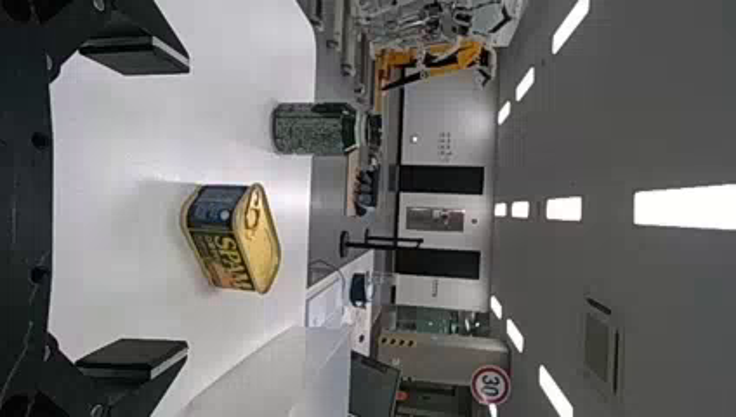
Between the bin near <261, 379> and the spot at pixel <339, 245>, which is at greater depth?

The spot at pixel <339, 245>.

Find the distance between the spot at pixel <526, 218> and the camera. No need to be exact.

About 23 ft.

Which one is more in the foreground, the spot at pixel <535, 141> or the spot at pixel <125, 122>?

The spot at pixel <125, 122>.

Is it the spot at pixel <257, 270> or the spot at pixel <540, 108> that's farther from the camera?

The spot at pixel <540, 108>.

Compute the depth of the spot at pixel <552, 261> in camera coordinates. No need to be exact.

About 18 ft.

